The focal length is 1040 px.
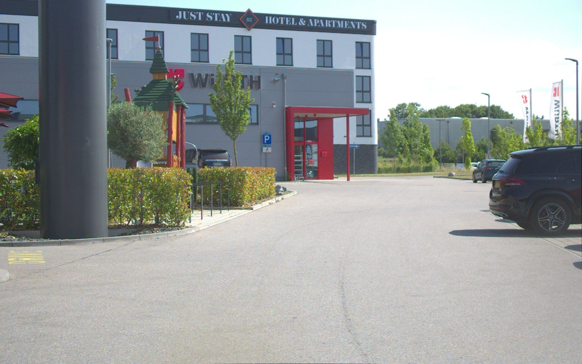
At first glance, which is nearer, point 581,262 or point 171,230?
point 581,262

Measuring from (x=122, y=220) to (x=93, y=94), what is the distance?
3828 millimetres

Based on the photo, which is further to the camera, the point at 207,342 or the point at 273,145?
the point at 273,145

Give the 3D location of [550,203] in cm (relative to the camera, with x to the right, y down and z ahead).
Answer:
(511, 49, 2031)

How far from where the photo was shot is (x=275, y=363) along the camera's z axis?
7835 millimetres

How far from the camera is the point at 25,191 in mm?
20122

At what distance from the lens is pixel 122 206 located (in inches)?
811

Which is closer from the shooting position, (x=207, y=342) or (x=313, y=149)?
(x=207, y=342)

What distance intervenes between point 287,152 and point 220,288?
161 feet

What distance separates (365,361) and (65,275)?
6.18 m

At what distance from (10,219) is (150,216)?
2.67 m

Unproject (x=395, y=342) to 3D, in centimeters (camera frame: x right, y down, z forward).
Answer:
(90, 138, 881)

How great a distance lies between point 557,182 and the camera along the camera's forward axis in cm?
2026

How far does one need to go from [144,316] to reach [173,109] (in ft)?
79.3

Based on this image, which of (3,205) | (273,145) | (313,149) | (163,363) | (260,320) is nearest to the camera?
(163,363)

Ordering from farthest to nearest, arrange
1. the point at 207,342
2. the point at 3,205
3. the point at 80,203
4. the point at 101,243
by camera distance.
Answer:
the point at 3,205 → the point at 80,203 → the point at 101,243 → the point at 207,342

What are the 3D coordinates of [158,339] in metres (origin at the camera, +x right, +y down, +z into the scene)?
(-1.12, 1.37, 8.91)

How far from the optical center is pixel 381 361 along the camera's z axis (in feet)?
26.3

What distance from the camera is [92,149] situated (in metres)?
18.6

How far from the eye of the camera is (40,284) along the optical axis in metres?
12.3

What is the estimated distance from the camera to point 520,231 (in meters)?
21.6

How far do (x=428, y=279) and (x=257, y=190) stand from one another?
16.8 meters

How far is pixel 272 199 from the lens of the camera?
1309 inches
